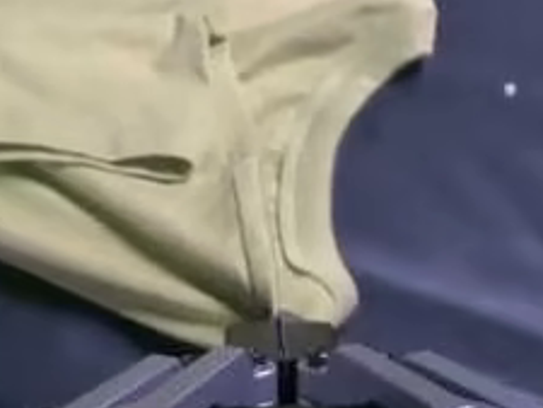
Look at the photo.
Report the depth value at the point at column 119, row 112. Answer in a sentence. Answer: Seen from the camera, the point at column 119, row 112 lies at a depth of 29.2 cm.
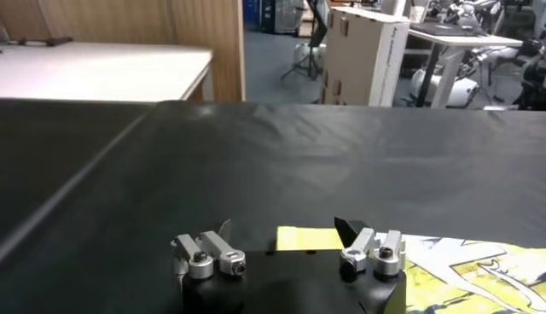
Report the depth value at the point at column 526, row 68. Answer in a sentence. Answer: Seen from the camera, the point at column 526, row 68 lies at a depth of 178.4 cm.
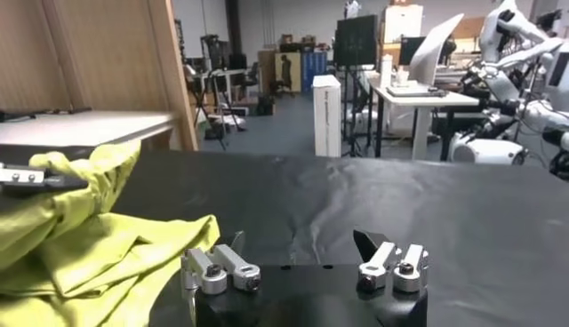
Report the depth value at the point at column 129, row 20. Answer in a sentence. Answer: Seen from the camera, the point at column 129, row 20 lies at a depth of 146.9 cm.
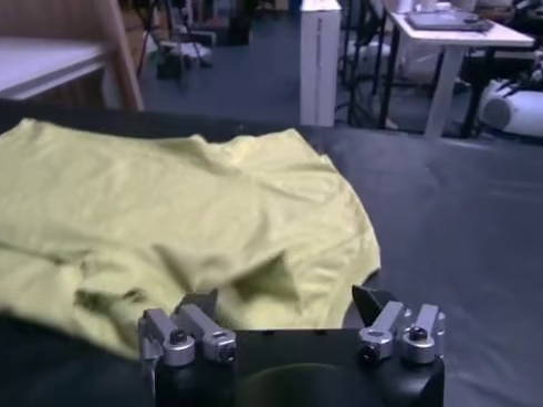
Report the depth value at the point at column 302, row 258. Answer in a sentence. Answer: Seen from the camera, the point at column 302, row 258 lies at a depth of 33.1 cm.
